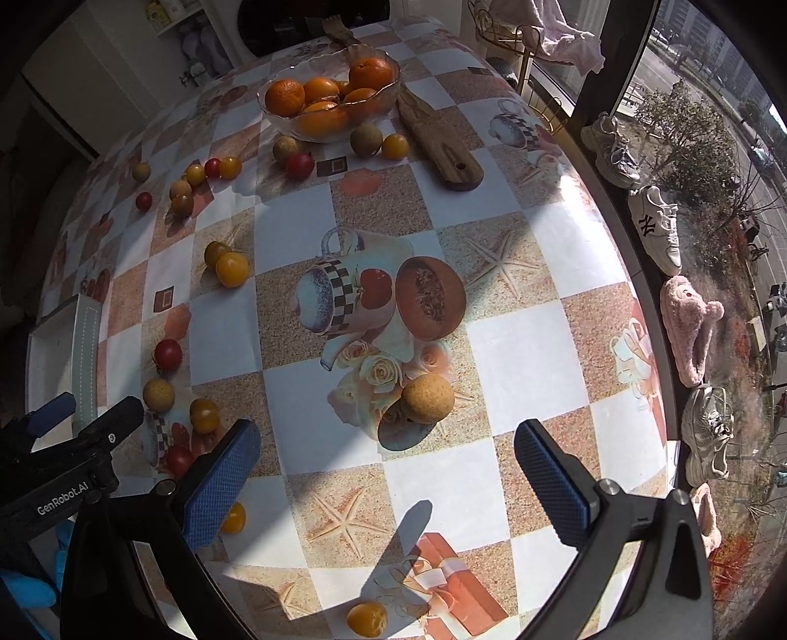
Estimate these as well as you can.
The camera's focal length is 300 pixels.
will need to grip the tan round fruit seen at (x=427, y=399), how wide is it
A) 8 mm
B) 26 mm
C) 15 mm
D) 47 mm
-> B
When you look at this photo, can you tell me which of the two, the orange fruit seen at (x=285, y=96) or the tan round fruit seen at (x=427, y=399), is positioned farther away from the camera that took it?
A) the tan round fruit
B) the orange fruit
-> B
